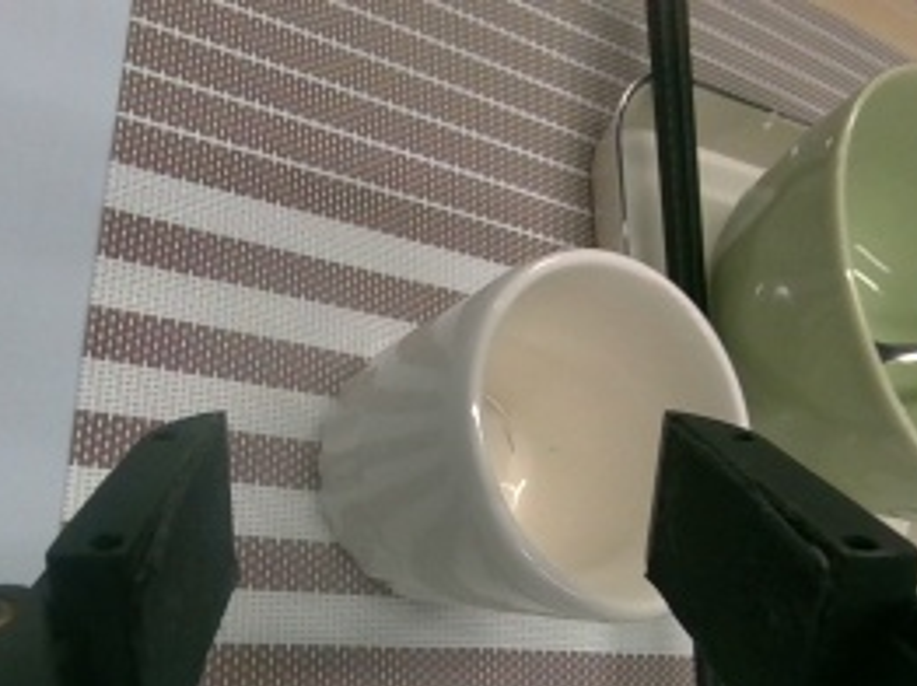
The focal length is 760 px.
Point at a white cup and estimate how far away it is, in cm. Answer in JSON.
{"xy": [540, 383], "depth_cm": 17.6}
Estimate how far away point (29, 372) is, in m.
0.153
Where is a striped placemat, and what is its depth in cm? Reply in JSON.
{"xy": [355, 134], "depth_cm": 19.6}
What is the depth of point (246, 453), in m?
0.169
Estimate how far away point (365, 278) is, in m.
0.190
